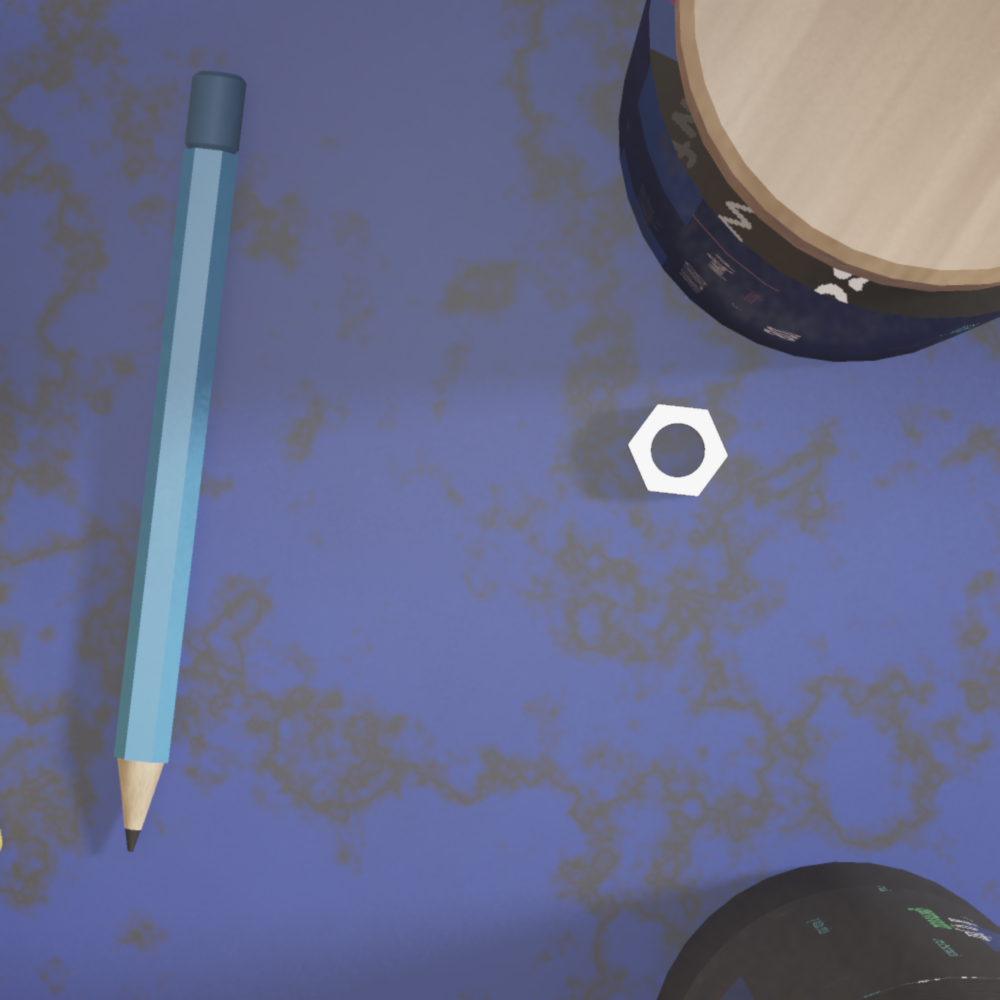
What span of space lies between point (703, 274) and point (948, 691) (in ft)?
0.343

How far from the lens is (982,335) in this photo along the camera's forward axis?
579 millimetres

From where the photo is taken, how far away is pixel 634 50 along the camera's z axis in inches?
20.48

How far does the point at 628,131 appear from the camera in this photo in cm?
53.3

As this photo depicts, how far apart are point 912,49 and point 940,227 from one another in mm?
26

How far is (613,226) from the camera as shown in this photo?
57.9 cm

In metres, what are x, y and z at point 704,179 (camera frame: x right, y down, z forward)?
(0.030, -0.048, 0.454)

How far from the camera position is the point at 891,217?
43.5cm

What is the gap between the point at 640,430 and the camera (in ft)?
1.870

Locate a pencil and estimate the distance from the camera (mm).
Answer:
[177, 439], 569 mm

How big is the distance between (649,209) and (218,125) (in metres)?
0.087

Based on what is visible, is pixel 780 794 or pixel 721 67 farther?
pixel 780 794

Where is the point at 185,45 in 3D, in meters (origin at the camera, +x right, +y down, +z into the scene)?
(-0.060, -0.086, 0.579)

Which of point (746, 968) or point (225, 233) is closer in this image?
point (746, 968)

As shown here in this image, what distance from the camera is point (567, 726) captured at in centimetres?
57.8

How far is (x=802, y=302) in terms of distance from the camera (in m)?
0.476

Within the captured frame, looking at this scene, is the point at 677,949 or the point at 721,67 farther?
the point at 677,949

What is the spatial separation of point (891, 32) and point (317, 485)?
0.181m
